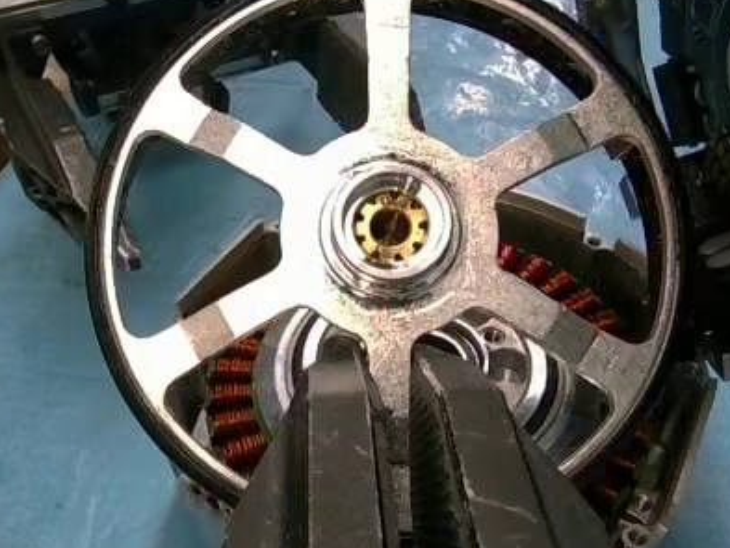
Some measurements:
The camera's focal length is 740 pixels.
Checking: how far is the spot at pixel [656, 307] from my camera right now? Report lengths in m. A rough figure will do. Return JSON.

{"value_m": 0.10}

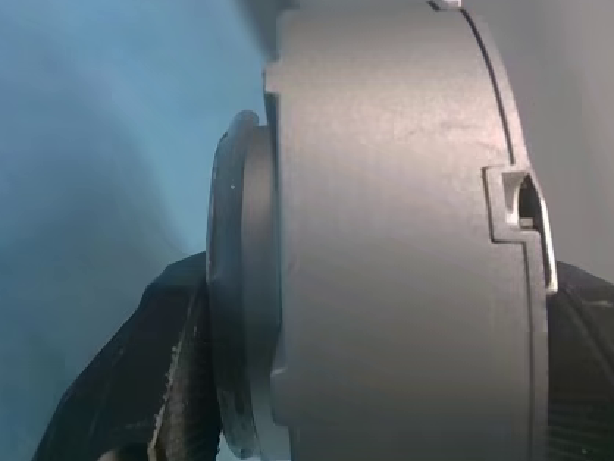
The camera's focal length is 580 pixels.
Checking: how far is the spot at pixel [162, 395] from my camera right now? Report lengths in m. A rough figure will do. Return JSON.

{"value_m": 0.06}

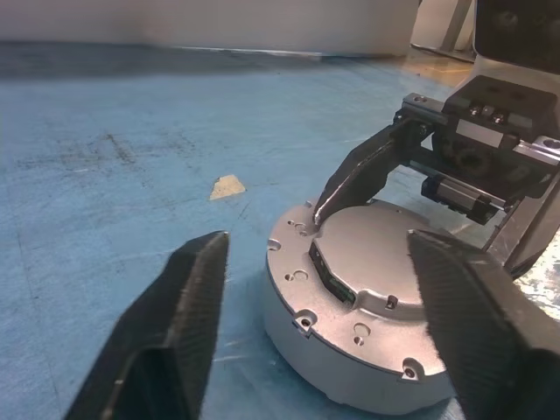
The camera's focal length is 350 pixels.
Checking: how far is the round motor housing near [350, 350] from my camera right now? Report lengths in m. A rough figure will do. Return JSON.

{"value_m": 0.10}

